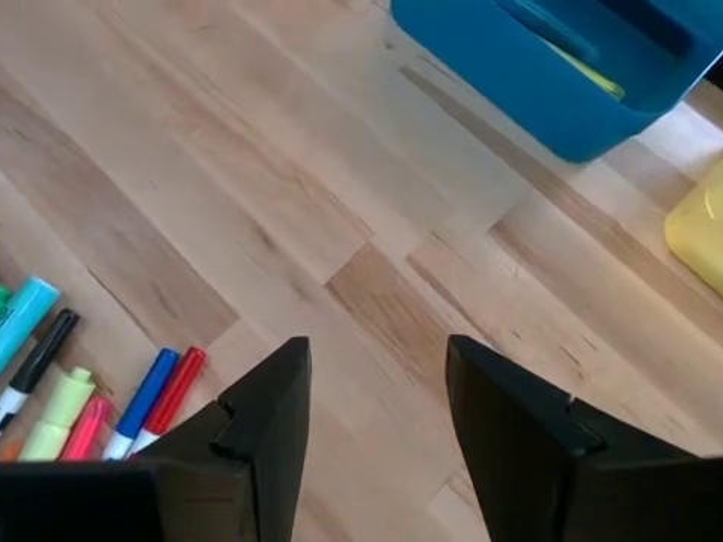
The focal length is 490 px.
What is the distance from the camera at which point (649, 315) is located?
0.29m

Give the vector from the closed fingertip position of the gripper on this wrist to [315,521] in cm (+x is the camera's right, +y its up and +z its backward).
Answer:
(-2.8, -10.9, -13.7)

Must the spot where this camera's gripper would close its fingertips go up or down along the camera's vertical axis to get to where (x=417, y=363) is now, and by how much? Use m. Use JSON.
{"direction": "down", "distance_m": 0.032}

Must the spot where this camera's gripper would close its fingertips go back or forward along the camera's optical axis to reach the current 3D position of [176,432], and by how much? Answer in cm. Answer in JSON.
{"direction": "back", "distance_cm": 4.6}

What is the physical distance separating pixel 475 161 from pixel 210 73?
179 millimetres

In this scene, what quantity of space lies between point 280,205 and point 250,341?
8.2cm

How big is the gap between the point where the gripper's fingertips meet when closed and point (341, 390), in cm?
16.3

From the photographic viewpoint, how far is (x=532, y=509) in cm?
7.0

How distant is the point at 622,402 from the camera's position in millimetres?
275

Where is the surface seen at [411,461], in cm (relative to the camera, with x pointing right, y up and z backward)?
(2.6, -10.0, -25.8)

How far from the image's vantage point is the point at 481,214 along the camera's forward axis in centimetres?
29.9

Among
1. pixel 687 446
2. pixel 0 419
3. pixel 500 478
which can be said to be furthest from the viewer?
pixel 687 446

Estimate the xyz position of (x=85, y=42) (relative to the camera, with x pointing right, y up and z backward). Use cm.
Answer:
(-18.3, 15.1, -31.2)

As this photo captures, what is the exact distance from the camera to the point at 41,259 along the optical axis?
0.27 meters

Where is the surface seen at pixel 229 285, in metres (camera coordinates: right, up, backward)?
(-0.076, -0.008, -0.276)

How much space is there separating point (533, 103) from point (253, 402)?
0.27 m

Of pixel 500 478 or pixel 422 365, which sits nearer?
pixel 500 478

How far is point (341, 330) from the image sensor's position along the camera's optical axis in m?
0.27

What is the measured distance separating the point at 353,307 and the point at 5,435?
0.645 ft

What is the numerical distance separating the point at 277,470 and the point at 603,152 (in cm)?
28.8

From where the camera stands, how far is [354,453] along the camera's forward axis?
10.13 inches

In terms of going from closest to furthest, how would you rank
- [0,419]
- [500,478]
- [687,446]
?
[500,478]
[0,419]
[687,446]

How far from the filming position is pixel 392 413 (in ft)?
0.87

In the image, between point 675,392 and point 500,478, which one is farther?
point 675,392

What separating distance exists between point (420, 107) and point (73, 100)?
0.730ft

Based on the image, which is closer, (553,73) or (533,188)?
(553,73)

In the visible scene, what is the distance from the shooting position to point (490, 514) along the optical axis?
84 mm
